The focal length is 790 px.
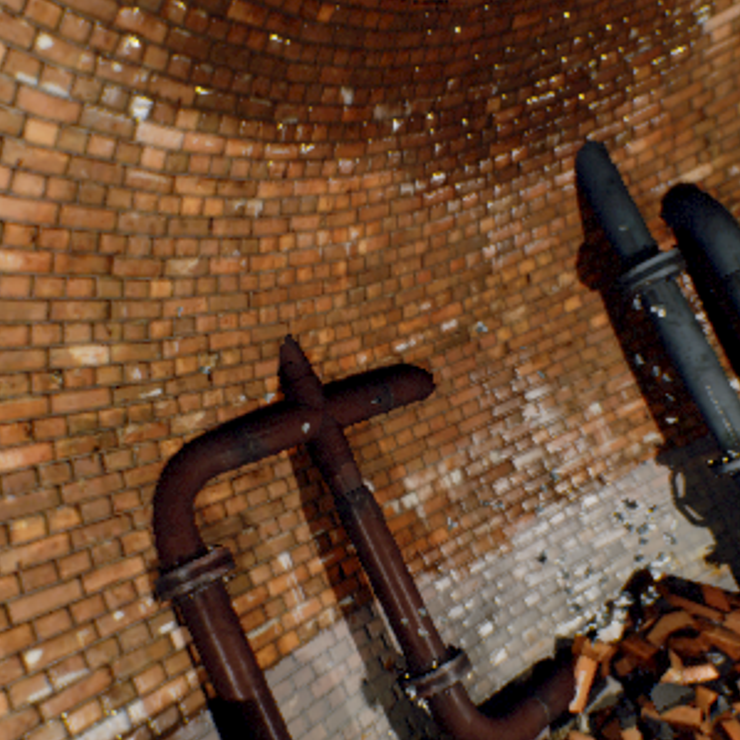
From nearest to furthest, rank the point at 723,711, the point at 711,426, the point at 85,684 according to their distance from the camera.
the point at 85,684
the point at 723,711
the point at 711,426

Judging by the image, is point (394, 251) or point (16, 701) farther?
point (394, 251)

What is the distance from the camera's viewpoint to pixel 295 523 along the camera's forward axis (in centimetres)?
431

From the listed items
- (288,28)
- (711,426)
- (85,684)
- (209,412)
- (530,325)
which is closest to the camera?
(85,684)

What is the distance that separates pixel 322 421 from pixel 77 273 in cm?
154

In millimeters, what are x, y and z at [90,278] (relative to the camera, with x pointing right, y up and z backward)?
(-1125, 363, -3273)

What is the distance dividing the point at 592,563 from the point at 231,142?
3551 millimetres

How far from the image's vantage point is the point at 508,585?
16.4 ft

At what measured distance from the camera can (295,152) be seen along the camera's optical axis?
3.93 metres

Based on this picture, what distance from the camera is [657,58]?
4814 mm

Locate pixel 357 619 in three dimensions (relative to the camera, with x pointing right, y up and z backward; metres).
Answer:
(-0.06, -1.40, -4.35)

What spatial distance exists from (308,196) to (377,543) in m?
1.84

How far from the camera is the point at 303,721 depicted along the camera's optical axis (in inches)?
151

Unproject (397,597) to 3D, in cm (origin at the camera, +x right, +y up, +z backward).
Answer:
(15, -120, -408)

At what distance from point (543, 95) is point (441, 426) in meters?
2.10

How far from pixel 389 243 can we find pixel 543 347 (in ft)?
4.71

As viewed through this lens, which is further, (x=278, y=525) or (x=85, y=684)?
(x=278, y=525)

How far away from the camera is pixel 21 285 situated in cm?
300

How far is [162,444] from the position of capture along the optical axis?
3734mm

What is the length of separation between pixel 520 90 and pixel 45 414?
3131 mm

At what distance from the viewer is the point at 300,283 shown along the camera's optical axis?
4346 millimetres

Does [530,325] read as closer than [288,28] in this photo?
No

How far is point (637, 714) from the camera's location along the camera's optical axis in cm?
432
